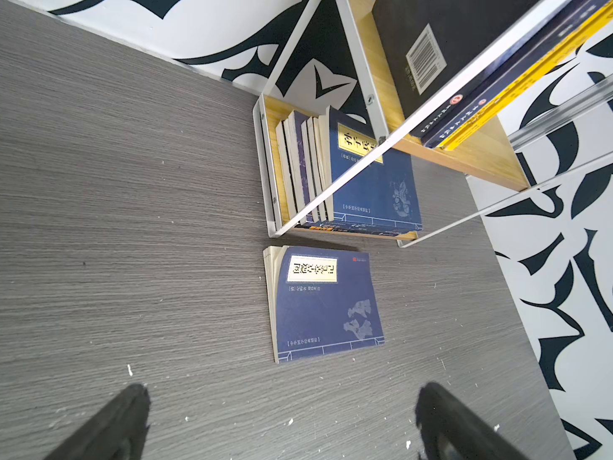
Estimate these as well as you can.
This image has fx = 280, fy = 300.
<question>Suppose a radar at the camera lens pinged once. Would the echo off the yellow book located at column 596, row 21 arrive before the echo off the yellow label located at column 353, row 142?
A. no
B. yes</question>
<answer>B.</answer>
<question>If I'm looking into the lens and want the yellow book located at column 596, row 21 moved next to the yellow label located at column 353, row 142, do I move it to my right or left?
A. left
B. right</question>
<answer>B.</answer>
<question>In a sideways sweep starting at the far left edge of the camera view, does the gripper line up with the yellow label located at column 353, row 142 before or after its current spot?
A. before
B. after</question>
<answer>B.</answer>
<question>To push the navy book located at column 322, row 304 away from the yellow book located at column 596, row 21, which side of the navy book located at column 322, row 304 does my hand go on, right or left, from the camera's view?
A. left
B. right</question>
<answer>B.</answer>
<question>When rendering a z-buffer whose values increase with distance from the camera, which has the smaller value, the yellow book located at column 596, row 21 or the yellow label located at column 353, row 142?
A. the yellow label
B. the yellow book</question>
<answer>B.</answer>
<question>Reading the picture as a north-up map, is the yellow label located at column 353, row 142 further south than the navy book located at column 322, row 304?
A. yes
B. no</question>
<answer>B.</answer>
